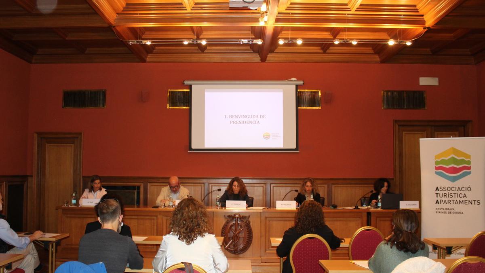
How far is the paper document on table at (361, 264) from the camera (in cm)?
334.0
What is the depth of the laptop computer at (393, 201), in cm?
612.5
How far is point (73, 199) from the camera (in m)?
6.38
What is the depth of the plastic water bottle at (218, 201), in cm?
632.2
